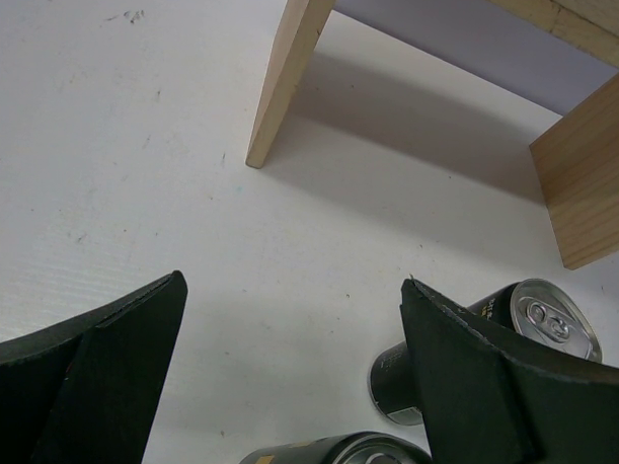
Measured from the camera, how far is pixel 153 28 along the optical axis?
399 millimetres

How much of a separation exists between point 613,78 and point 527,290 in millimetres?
420

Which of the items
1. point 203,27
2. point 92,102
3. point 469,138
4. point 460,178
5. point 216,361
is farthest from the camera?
point 469,138

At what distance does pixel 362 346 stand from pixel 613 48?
260mm

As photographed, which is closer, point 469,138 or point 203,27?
point 203,27

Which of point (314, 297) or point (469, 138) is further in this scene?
point (469, 138)

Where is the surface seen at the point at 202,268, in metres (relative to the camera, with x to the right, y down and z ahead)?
(-0.081, 0.028, 0.297)

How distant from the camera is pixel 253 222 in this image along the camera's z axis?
0.333 m

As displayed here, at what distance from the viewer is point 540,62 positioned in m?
0.583

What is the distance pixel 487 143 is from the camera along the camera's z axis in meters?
0.526

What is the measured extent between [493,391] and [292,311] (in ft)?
0.783

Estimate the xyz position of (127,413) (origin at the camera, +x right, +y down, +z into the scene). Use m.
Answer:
(-0.048, 0.048, 0.103)

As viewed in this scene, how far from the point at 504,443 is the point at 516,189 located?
0.491 meters

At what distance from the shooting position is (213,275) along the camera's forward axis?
0.297 meters

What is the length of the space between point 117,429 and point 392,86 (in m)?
0.495

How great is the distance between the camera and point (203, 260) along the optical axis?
300 millimetres

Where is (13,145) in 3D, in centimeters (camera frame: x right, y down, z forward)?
(-21.7, -6.4, 28.8)

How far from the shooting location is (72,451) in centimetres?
7.9

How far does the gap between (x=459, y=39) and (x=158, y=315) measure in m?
0.596

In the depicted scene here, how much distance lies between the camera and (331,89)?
1.501 ft

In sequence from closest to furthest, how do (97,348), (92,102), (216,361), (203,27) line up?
(97,348), (216,361), (92,102), (203,27)

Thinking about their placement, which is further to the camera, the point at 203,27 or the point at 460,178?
the point at 460,178

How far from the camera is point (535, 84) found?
61.2 cm
